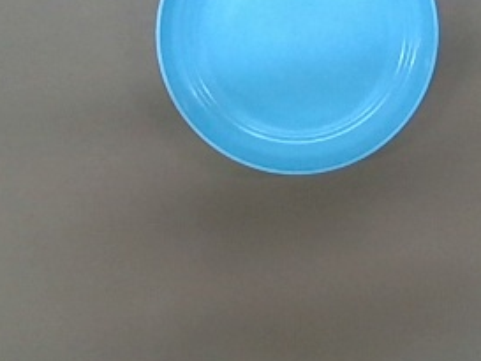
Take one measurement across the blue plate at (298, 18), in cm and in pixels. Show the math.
Real span: about 19.5 cm
Opposite edges: (157, 33), (437, 33)
Apparent span = 437 - 157 = 280 px
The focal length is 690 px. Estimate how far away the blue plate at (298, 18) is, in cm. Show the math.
Depth = focal length * real span / apparent span = 690 * 19.5 / 280 = 48.1 cm
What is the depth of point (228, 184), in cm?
53.3
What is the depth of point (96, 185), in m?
0.534
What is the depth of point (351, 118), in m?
0.510
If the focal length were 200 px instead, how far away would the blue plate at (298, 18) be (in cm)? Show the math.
Depth = focal length * real span / apparent span = 200 * 19.5 / 280 = 13.9 cm
